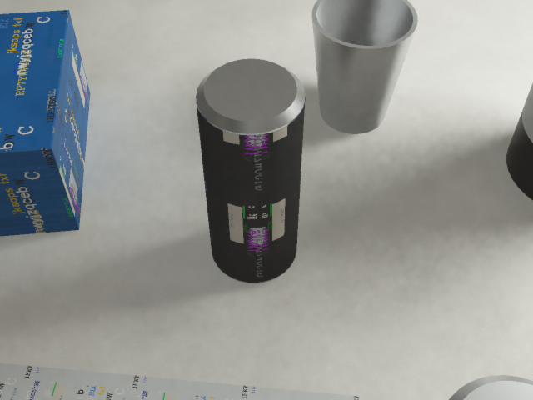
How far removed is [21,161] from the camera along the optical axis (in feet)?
1.315

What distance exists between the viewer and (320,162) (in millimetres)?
492

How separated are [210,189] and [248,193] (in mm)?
26

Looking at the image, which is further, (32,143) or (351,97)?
(351,97)

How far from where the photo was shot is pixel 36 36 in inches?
18.08

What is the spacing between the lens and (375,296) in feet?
1.386

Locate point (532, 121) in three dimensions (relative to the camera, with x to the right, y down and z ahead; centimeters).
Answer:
(16.7, -4.9, 44.4)

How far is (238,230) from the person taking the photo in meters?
0.385

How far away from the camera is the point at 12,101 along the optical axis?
420mm

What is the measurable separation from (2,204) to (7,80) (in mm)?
76

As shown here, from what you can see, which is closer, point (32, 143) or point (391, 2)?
point (32, 143)

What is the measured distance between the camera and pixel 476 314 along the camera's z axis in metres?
0.415

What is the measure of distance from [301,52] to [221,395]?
0.968ft

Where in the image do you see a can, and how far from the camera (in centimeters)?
[251, 166], 34.3 centimeters

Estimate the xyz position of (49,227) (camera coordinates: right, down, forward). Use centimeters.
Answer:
(-13.7, 1.8, 44.9)

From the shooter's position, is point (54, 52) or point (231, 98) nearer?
point (231, 98)

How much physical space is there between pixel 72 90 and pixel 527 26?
1.228ft

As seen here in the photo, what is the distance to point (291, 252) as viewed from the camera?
42.2cm
